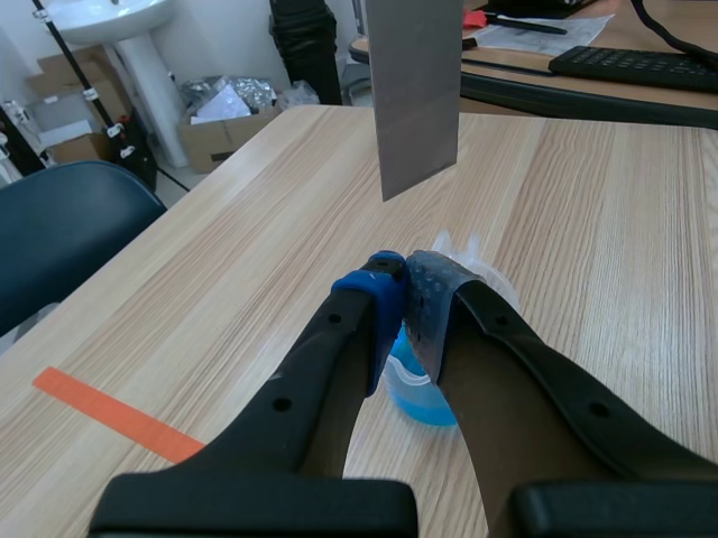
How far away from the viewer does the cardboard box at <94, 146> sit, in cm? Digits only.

190.7

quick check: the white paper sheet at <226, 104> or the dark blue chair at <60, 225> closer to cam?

dark blue chair

